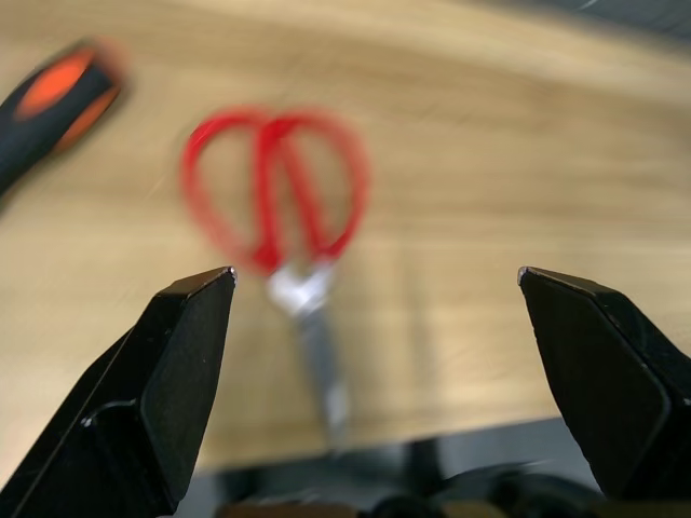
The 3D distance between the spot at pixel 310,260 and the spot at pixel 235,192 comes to 5 cm.
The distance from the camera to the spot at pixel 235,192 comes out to 20 cm.
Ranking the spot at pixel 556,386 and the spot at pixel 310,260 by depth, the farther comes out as the spot at pixel 310,260.
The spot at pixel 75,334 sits 16 cm from the camera.
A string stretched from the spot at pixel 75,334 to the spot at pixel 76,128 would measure 8 cm.
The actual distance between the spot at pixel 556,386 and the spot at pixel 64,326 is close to 16 cm.
